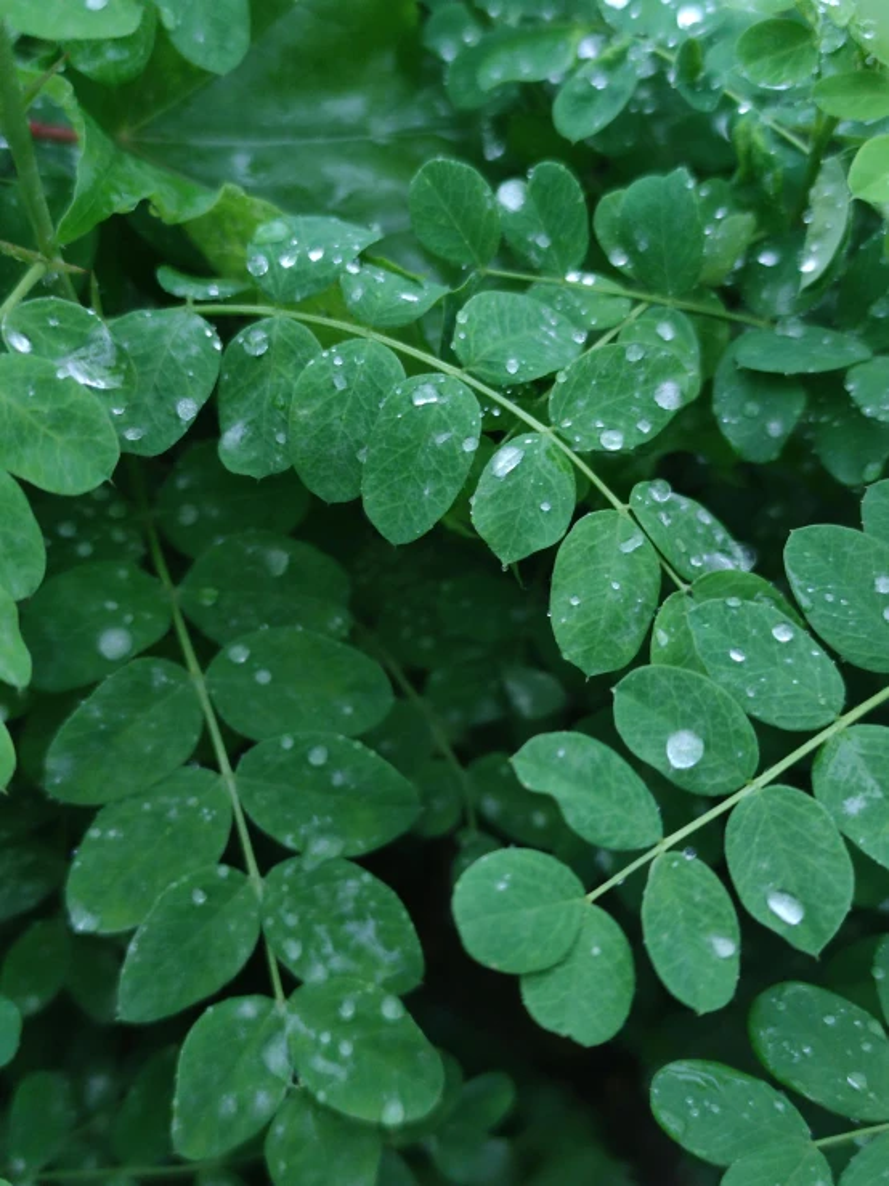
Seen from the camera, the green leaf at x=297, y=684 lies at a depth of 0.23 m.
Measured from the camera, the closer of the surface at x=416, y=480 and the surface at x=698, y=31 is the surface at x=416, y=480.
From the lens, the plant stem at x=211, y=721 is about 0.23 m away.
